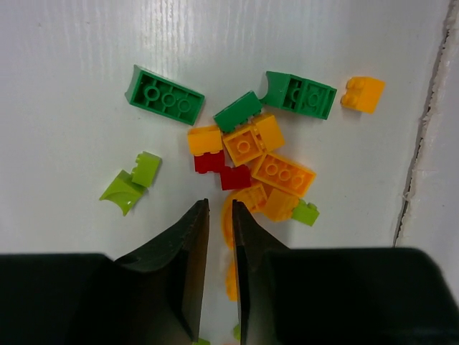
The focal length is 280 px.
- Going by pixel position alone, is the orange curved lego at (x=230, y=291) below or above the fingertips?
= below
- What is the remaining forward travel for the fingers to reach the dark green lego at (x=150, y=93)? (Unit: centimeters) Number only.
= 2.8
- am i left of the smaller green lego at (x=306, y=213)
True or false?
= true
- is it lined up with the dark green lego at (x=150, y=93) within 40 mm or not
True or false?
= false
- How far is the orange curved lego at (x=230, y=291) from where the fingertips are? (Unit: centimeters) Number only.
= 6.0
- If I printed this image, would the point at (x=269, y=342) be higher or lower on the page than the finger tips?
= lower
